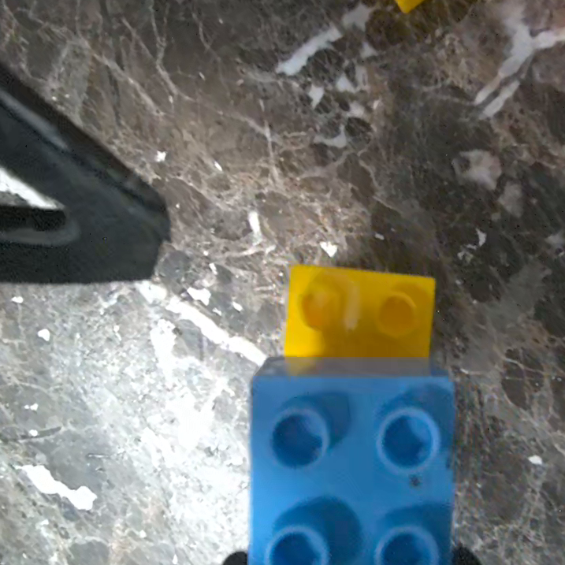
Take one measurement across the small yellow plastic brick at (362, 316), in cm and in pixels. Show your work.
Actual span ≈ 3.1 cm
Opposite edges: (287, 310), (431, 322)
Span in the image = √((431 − 287)² + (322 − 310)²) = 144 px
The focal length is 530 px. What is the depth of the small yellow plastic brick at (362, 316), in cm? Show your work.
Distance from the camera = focal length × actual span / span in the image = 530 × 3.1 / 144 = 11.4 cm
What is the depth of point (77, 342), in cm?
20.3
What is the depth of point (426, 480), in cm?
8.0
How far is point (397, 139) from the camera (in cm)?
18.9
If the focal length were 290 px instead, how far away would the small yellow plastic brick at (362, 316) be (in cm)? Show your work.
Distance from the camera = focal length × actual span / span in the image = 290 × 3.1 / 144 = 6.2 cm
